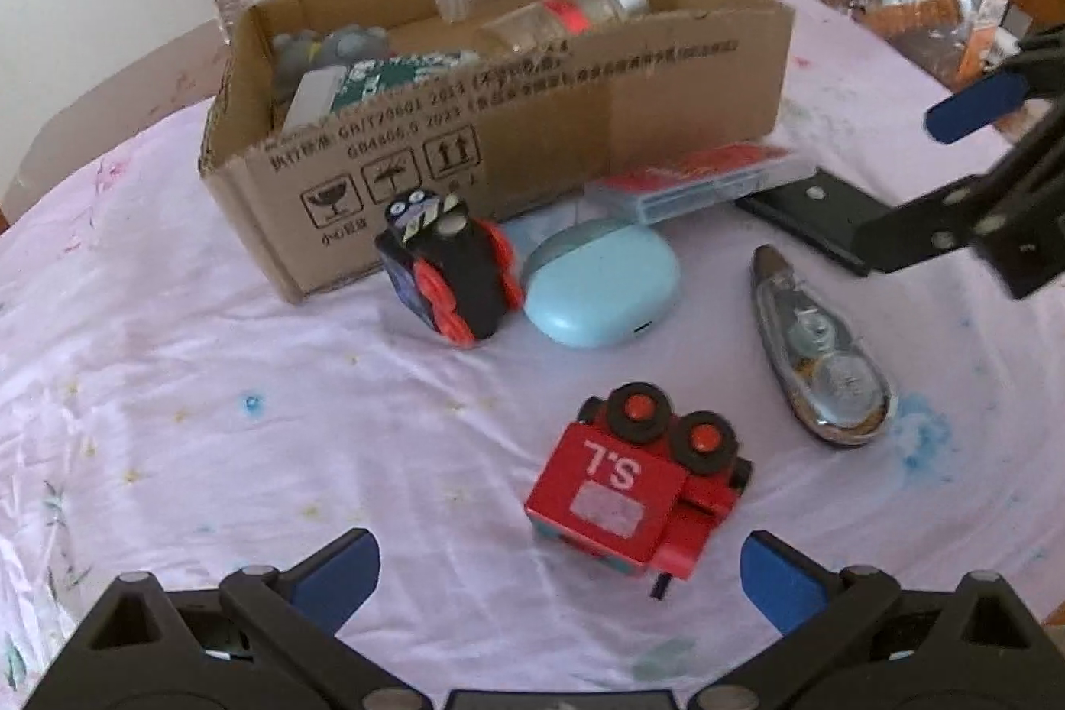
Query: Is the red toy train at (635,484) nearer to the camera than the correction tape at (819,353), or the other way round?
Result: The red toy train.
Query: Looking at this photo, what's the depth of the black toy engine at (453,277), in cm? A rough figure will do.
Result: ~17 cm.
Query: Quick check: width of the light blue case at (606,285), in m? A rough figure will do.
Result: ~0.06 m.
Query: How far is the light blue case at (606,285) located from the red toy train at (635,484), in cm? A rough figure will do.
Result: ~8 cm.
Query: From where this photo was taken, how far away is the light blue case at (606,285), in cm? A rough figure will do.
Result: ~19 cm.
